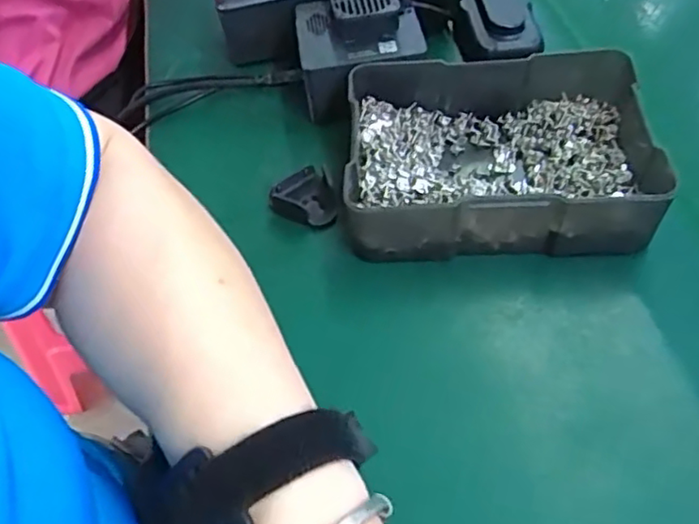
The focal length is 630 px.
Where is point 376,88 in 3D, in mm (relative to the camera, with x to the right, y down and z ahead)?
(17, -106, 384)

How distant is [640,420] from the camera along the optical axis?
0.942ft

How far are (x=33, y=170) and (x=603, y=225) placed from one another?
0.256 m

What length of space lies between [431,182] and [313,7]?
0.151m

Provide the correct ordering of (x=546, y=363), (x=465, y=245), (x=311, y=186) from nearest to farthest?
1. (x=546, y=363)
2. (x=465, y=245)
3. (x=311, y=186)

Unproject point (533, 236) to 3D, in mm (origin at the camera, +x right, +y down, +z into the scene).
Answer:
(96, -13, 329)

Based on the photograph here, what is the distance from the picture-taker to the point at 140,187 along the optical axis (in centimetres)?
26.6

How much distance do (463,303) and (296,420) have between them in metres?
0.137

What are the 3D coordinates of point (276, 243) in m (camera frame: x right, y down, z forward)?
(-0.041, -0.010, 0.360)

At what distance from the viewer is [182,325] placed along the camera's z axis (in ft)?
0.754

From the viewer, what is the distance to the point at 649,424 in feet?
0.940

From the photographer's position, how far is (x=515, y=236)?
330 mm

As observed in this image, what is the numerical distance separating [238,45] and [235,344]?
275 mm

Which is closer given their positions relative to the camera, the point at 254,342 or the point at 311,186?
the point at 254,342

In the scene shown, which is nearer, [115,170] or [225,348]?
[225,348]

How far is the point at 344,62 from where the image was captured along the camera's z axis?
38.0 cm

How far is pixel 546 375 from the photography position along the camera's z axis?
30.2 cm

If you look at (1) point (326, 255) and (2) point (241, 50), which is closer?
(1) point (326, 255)

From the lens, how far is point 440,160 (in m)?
0.378

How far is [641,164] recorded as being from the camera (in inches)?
13.40

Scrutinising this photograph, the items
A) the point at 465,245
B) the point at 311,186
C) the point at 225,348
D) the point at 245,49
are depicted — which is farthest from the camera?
the point at 245,49

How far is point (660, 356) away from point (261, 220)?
223 millimetres

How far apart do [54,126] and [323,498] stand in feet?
0.560
